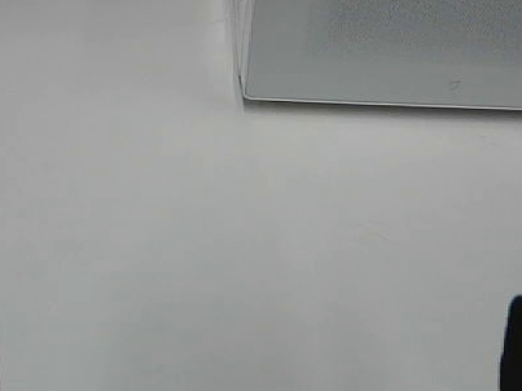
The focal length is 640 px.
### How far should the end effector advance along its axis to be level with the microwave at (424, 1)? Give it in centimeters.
37.0 cm from the fingertips.

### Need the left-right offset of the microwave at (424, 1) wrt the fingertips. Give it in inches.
5.0 in to the right, roughly.

